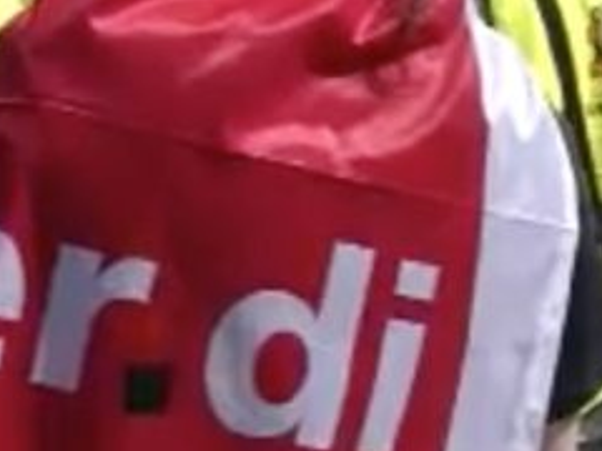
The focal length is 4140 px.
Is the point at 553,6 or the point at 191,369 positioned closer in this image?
the point at 191,369

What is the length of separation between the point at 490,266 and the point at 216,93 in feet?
0.88

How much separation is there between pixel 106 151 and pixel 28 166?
58 mm

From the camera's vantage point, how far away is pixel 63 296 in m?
3.00

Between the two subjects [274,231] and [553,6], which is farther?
[553,6]

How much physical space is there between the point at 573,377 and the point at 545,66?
168 cm

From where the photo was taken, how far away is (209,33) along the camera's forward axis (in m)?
3.03

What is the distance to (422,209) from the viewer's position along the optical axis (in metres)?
3.09

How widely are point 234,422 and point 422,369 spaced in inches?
6.3

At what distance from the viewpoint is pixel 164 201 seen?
301 cm

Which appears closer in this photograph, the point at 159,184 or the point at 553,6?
the point at 159,184

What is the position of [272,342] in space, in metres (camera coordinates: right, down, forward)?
(-0.02, 0.09, 3.02)

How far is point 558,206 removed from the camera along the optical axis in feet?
10.5

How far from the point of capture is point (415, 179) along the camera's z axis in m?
3.09

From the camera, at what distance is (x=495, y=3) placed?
497 cm

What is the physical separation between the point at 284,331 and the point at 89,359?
0.48ft

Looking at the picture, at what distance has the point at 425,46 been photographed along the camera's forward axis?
313cm

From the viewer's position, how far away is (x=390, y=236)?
3.07 meters

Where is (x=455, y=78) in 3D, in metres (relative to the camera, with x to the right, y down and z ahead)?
(0.12, -0.11, 3.16)

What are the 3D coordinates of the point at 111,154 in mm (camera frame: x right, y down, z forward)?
(-137, -52, 2999)

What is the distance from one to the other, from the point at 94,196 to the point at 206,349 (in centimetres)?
14
